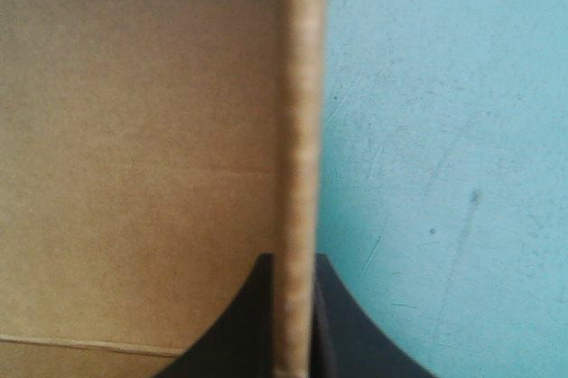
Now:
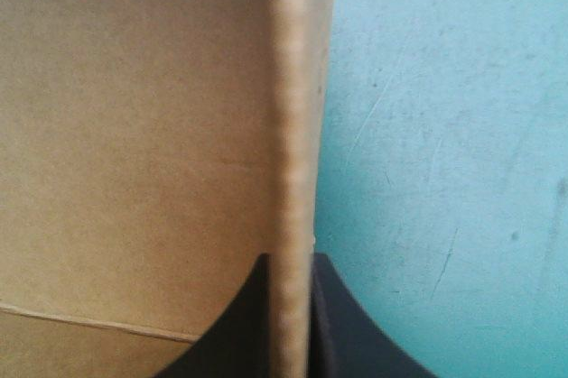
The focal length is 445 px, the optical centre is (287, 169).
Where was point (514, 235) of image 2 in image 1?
[432, 230]
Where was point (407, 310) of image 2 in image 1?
hidden
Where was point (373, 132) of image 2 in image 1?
[329, 133]
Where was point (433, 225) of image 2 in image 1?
[369, 214]
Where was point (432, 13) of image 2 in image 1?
[386, 46]
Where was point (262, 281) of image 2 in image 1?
on the gripper
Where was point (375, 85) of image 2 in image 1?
[335, 97]
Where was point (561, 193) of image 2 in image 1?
[474, 201]
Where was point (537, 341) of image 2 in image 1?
[444, 322]
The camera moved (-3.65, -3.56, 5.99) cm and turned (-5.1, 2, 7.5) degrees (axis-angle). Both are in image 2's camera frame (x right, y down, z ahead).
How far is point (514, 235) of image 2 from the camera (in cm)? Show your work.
In image 1: (432, 230)
Lens distortion: small
Without the rotation = (432, 230) rotated by (5.1, -2, -7.5) degrees = (418, 172)
Shift in x = 418 - 514 = -96 px
Pixels from centre = 418 - 287 = 131 px
Depth = (focal length · move right - pixels from centre · move ahead) / shift = (445 · (-3.65) - 131 · 5.99) / (-96) = (-1624.25 - 784.69) / (-96) = -2408.94 / (-96) = 25.1 cm
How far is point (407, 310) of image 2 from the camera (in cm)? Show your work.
In image 1: hidden, so can't triangulate
Estimated depth ≈ 26.3 cm
